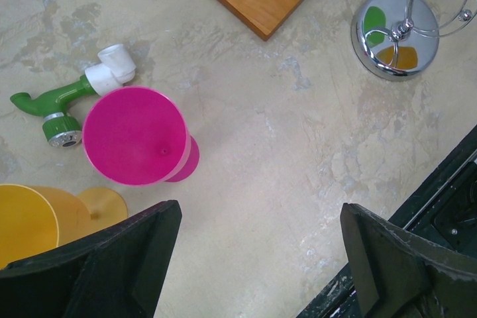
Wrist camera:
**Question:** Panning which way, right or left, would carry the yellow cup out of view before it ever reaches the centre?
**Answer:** right

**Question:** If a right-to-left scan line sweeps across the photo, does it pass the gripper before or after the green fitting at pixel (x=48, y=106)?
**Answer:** before

